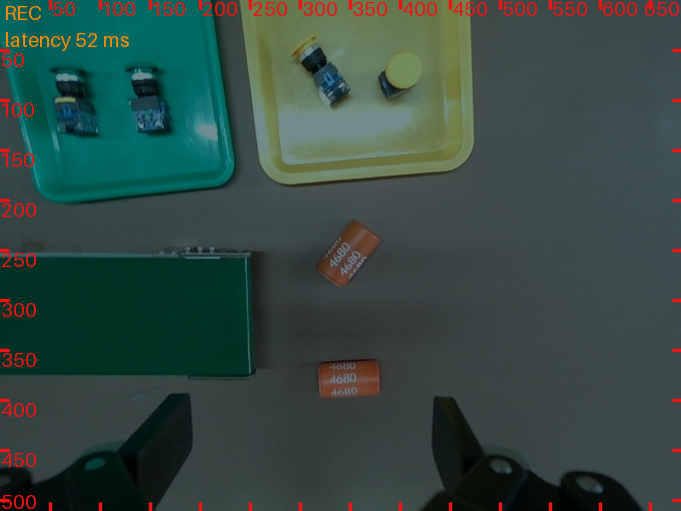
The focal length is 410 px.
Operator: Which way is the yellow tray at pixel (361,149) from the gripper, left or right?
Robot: right
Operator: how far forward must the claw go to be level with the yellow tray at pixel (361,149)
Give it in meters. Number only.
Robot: 0.383
